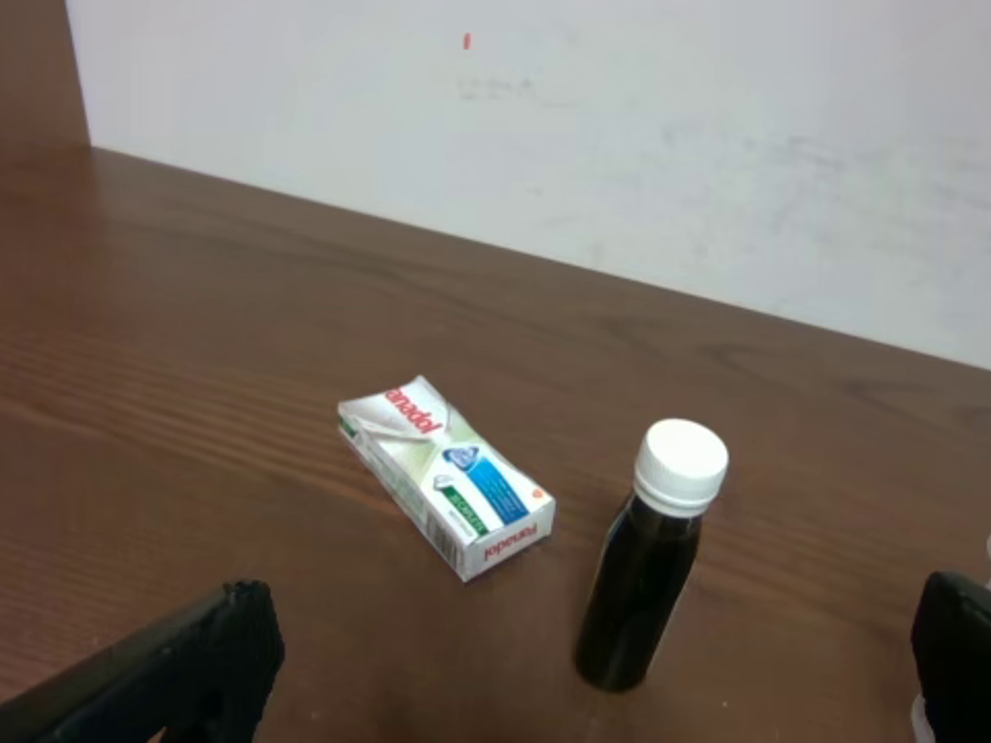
Question: Please estimate the fingertips' distance from the smooth white Panadol packet at pixel (477, 506). Use a full sentence.
Answer: Distance from the claw tips to the smooth white Panadol packet at pixel (477, 506) is estimated at 0.206 m.

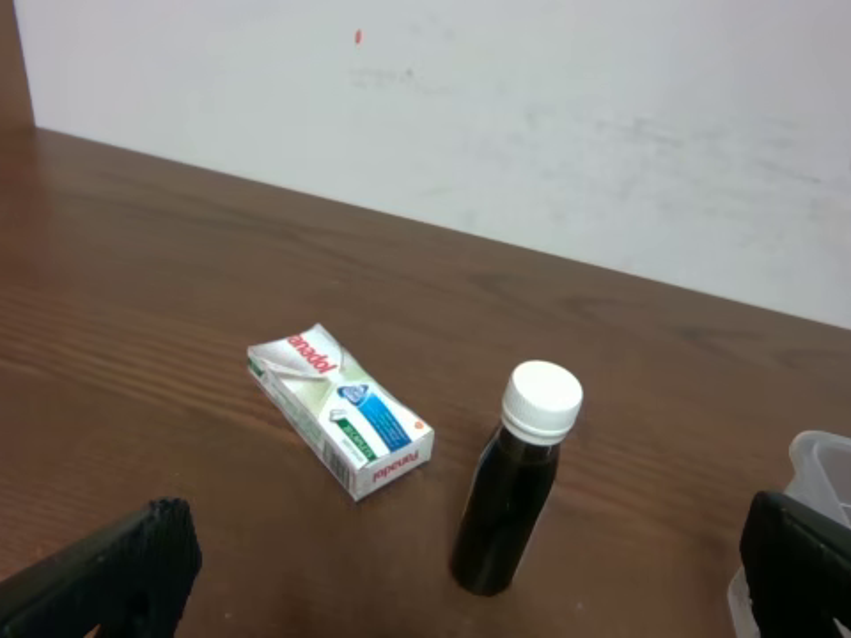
Question: Please estimate the fingertips' distance from the white cap at pixel (545, 389). Use a full sentence.
Answer: Distance from the claw tips to the white cap at pixel (545, 389) is estimated at 0.133 m.

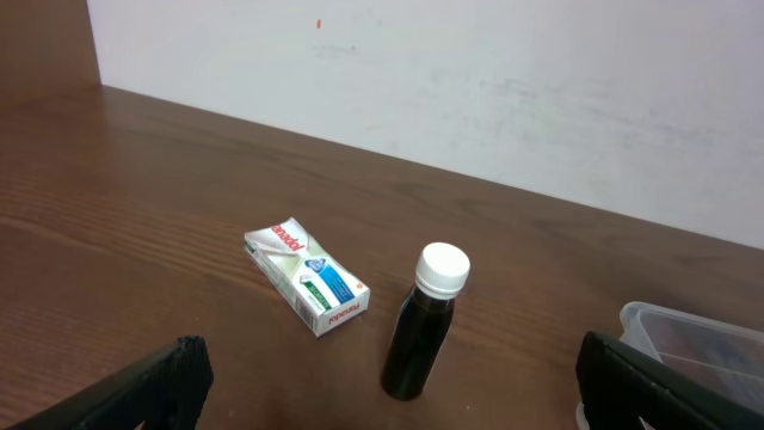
Question: Please estimate the fingertips' distance from the smooth white Panadol packet at pixel (325, 293). Use a full sentence.
Answer: Distance from the claw tips to the smooth white Panadol packet at pixel (325, 293) is estimated at 0.206 m.

